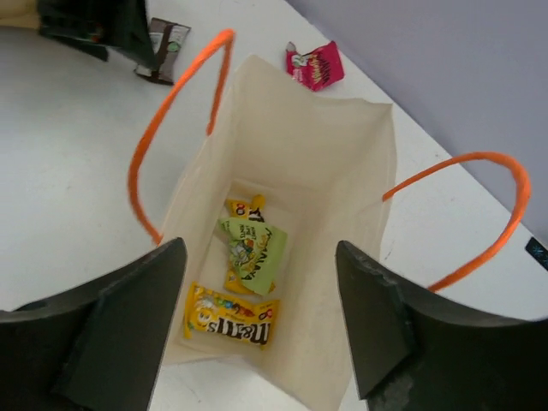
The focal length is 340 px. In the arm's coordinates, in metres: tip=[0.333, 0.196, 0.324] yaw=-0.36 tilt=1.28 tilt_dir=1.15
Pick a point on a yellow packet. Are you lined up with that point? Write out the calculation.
Yellow packet: pixel (211, 312)
Spot straight below the gripper: (221, 310)
Error right in the image ≈ -0.012 m
Error up in the image ≈ -0.003 m
Image right, in the arm's axes = (cos(yaw), sin(yaw)) = (cos(-0.36), sin(-0.36)) = (0.936, -0.352)
Image up, in the arm's axes = (-sin(yaw), cos(yaw)) = (0.352, 0.936)
Move = error right * image right + error up * image up = -0.012 * (0.936, -0.352) + (-0.003) * (0.352, 0.936) = (-0.012, 0.001) m
New position = tip + move = (0.333, 0.196) + (-0.012, 0.001) = (0.321, 0.197) m
Length of the move = sqrt((-0.012)^2 + 0.001^2) = 0.012 m
Lined up (within 0.02 m)? 0.012 < 0.02, so yes
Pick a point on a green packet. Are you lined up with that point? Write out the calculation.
Green packet: pixel (255, 241)
Spot straight below the gripper: (221, 310)
Error right in the image ≈ 0.036 m
Error up in the image ≈ 0.082 m
Image right, in the arm's axes = (cos(yaw), sin(yaw)) = (cos(-0.36), sin(-0.36)) = (0.936, -0.352)
Image up, in the arm's axes = (-sin(yaw), cos(yaw)) = (0.352, 0.936)
Move = error right * image right + error up * image up = 0.036 * (0.936, -0.352) + 0.082 * (0.352, 0.936) = (0.063, 0.064) m
New position = tip + move = (0.333, 0.196) + (0.063, 0.064) = (0.396, 0.260) m
Length of the move = sqrt(0.063^2 + 0.064^2) = 0.090 m
Lined up (within 0.02 m)? 0.090 >= 0.02, so no
